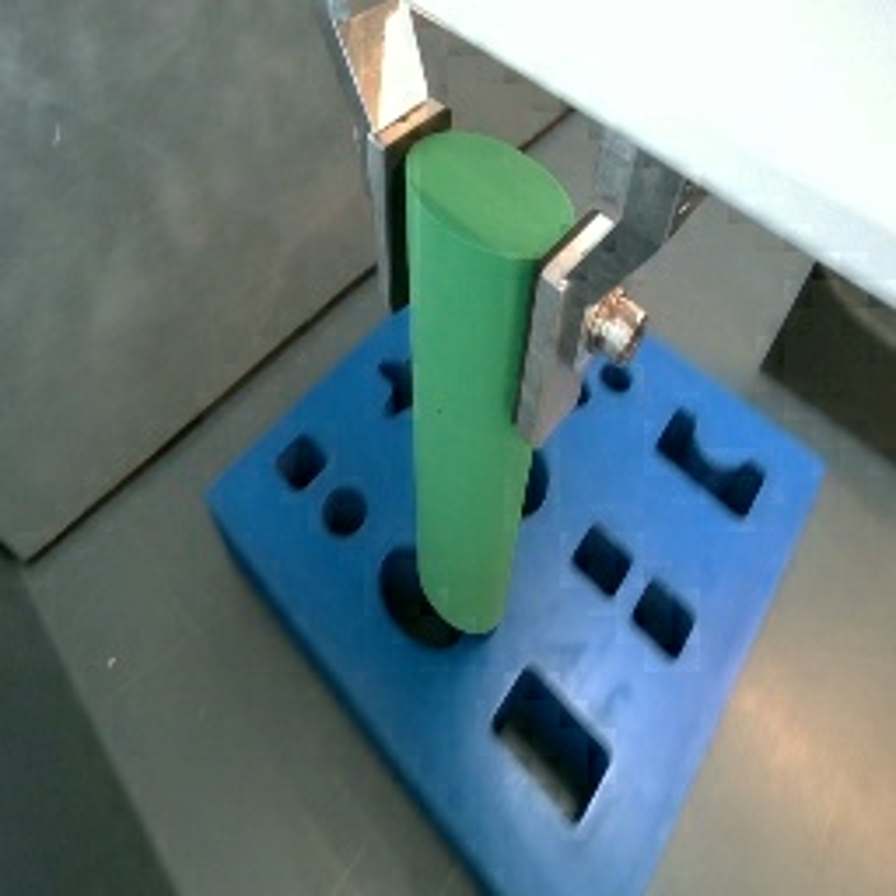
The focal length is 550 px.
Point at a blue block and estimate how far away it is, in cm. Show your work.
Position in the image: (561, 750)
Edges: (375, 737), (734, 398)
Size in the image = √((734 − 375)² + (737 − 398)²) = 494 px
Actual size ≈ 23.1 cm
Depth = focal length × actual size ÷ size in the image = 550 × 23.1 ÷ 494 = 25.7 cm
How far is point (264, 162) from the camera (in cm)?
36.5
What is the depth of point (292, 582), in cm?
24.8
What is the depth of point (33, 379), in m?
0.299
